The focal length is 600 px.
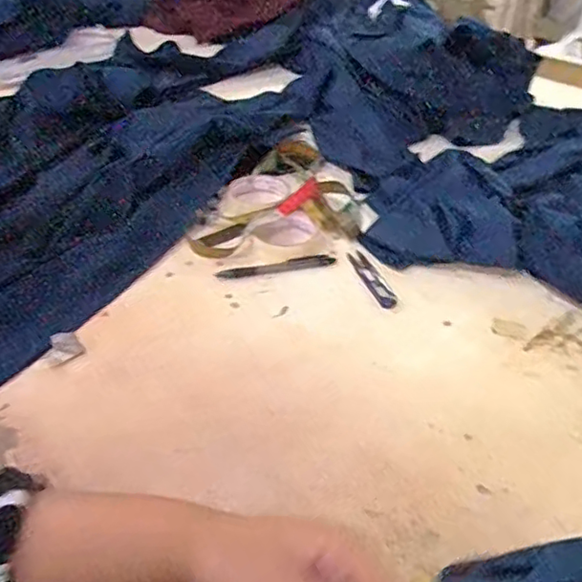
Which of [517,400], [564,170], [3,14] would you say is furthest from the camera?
[3,14]

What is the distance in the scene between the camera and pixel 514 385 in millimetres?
549

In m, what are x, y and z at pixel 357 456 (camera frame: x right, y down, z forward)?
(0.054, 0.134, 0.494)

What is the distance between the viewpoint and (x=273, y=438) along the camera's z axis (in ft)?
1.66

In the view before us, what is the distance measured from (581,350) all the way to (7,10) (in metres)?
1.54

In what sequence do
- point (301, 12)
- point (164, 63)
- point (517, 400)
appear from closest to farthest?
point (517, 400) < point (164, 63) < point (301, 12)

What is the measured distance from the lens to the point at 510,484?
47.5 cm

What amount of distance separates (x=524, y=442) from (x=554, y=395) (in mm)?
66

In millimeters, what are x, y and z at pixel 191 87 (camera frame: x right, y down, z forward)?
(-188, -385, 1118)

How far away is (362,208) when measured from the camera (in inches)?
30.72

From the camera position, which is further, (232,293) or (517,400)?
(232,293)

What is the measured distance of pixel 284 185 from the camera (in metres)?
0.82

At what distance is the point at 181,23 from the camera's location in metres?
1.58

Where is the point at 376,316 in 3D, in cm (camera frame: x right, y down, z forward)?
(8.8, 2.6, 62.4)

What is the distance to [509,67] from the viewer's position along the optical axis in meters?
1.00

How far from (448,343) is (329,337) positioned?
11.6cm

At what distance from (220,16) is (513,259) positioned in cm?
124.2

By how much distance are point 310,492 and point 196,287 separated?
0.27 m

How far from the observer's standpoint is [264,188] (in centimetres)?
81.3

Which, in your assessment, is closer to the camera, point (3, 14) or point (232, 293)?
point (232, 293)

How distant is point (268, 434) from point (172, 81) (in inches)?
31.55

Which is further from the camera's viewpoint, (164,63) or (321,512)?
(164,63)

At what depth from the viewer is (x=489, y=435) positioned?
508 mm
